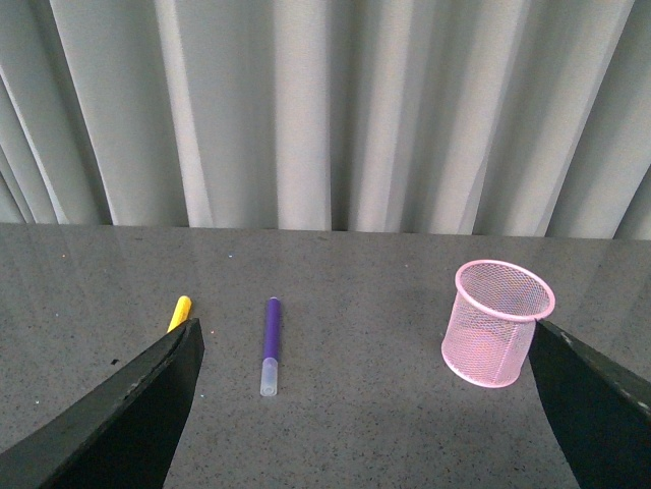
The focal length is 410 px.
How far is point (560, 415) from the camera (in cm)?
8.8
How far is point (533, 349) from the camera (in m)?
0.099
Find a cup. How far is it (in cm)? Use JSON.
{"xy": [497, 322], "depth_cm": 35.5}
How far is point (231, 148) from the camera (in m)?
0.607
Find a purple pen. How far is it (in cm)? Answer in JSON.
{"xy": [272, 345], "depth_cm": 42.6}
